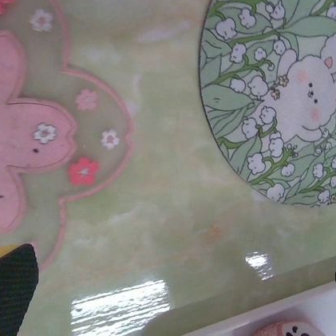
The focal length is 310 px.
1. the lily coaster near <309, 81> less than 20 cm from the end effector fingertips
Yes.
